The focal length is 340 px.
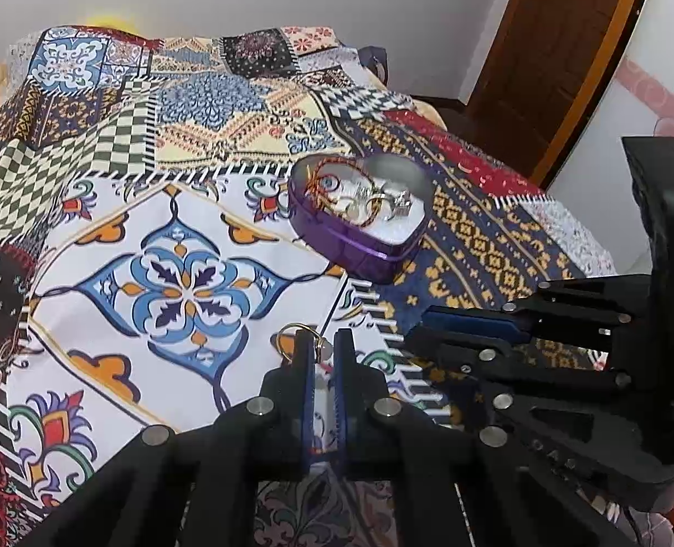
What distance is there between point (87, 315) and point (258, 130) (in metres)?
0.215

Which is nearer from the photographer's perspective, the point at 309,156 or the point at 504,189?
the point at 309,156

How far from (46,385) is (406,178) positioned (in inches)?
10.03

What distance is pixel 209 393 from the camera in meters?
0.125

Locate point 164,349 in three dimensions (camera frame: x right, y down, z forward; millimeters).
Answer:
(-77, 35, 138)

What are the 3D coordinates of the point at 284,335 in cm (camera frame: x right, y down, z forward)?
(-2.6, 3.2, 16.9)

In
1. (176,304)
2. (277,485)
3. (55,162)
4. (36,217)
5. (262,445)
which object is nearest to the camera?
(262,445)

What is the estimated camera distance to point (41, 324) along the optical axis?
11.2 centimetres

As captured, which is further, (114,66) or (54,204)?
(114,66)

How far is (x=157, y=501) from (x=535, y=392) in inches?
4.58

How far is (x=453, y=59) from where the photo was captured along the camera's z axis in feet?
5.629

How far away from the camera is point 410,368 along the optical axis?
0.576 feet

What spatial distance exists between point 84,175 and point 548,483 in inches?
10.91

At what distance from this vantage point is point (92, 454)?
0.291 feet

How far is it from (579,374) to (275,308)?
0.485 feet

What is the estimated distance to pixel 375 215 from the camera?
0.217 meters

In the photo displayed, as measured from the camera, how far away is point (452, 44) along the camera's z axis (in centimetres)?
160.5

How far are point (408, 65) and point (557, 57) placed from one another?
34.39 inches

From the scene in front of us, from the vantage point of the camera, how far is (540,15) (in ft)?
4.010

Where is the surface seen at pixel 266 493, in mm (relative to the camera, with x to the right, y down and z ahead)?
(-25, 80, 103)

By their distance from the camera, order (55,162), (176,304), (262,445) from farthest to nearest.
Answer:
(55,162) > (176,304) > (262,445)

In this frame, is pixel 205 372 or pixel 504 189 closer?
pixel 205 372

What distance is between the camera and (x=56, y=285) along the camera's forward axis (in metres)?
0.125
